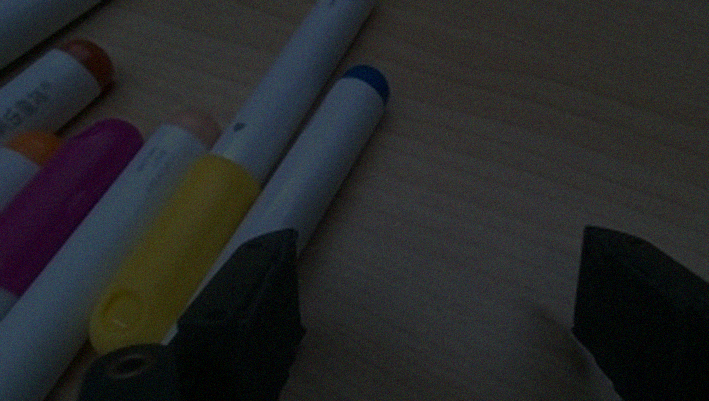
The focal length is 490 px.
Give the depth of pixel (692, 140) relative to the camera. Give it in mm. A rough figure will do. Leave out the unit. 133
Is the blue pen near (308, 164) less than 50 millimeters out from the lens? No.
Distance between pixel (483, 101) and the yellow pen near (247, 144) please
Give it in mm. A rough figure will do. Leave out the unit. 70
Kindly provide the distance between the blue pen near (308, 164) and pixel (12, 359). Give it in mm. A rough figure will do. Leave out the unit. 71
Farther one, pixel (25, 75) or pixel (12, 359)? pixel (25, 75)
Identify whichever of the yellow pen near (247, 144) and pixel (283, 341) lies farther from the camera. yellow pen near (247, 144)
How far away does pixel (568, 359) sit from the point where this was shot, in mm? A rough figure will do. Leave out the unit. 102
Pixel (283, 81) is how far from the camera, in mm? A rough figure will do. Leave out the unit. 134
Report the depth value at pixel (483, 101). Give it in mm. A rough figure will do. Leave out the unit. 144
